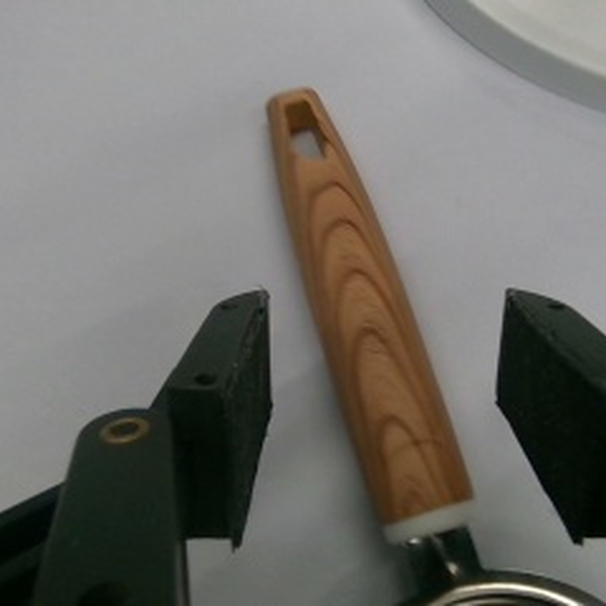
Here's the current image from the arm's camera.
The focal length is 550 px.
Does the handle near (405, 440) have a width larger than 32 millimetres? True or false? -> false
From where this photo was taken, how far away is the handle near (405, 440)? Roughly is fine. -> 12 centimetres
